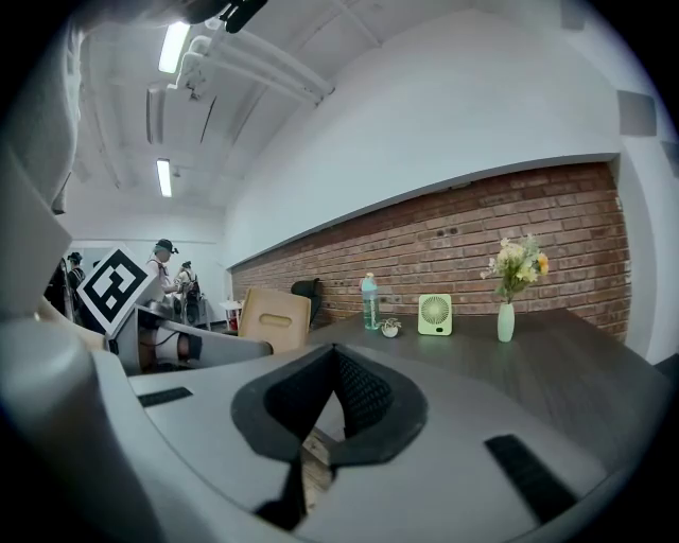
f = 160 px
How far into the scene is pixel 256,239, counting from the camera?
208.4 centimetres
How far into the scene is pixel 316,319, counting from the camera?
145.3 centimetres
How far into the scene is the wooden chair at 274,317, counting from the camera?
18.8 centimetres
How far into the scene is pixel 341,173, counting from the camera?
105.2 centimetres
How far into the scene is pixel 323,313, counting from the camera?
139.3 centimetres
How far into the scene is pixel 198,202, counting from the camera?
309.2 centimetres
